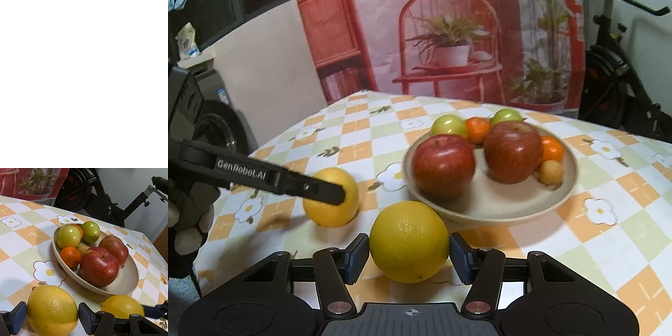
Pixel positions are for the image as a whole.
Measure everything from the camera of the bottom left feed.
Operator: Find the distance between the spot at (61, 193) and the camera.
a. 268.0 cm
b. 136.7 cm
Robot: b
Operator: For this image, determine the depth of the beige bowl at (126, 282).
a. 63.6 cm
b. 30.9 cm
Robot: b
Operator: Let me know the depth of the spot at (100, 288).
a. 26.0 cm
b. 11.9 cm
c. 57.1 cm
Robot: a
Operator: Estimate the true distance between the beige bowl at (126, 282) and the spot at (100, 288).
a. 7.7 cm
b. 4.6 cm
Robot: a
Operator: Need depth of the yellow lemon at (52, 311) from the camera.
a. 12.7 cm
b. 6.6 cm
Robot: a
